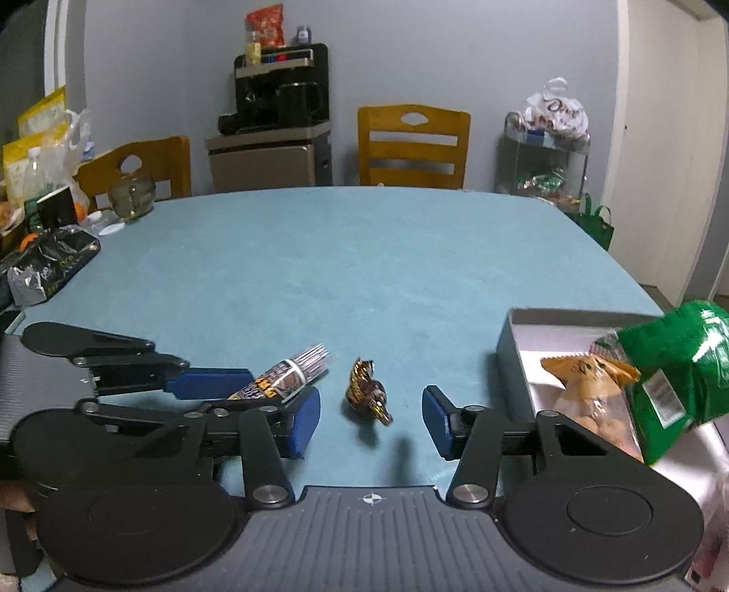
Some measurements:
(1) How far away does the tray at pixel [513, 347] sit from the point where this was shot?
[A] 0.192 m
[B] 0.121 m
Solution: A
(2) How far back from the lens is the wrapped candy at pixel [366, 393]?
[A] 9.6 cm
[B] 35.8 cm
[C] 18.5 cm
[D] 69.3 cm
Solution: C
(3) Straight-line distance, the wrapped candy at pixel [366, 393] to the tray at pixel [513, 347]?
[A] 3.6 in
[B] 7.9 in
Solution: A
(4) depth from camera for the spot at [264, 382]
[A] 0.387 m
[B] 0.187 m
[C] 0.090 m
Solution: B
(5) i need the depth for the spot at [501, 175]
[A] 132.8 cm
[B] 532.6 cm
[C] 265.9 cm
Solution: A
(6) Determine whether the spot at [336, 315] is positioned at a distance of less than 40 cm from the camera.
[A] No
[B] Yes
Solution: B
